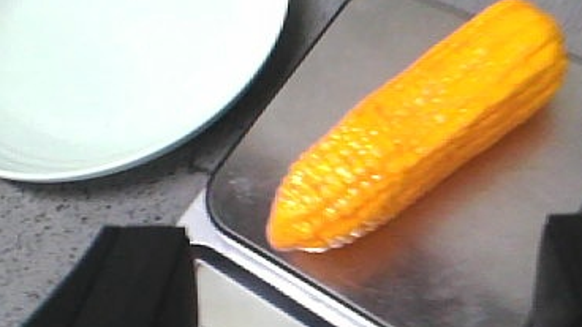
- the plate located at (108, 11)/the corn located at (498, 68) closer to camera: the corn
- width of the corn located at (498, 68) in scene: 4.0 cm
- the corn located at (498, 68) length: 13.2 cm
